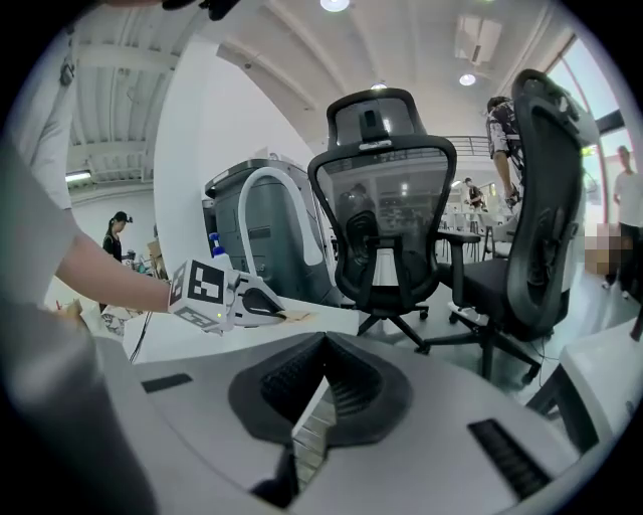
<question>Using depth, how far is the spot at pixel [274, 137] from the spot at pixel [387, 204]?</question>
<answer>2.616 meters.</answer>
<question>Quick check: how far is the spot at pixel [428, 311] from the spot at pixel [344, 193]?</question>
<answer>1.103 meters.</answer>
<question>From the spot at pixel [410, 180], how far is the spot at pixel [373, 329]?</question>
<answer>0.917 meters.</answer>
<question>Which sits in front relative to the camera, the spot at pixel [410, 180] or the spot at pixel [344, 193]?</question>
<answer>The spot at pixel [410, 180].</answer>
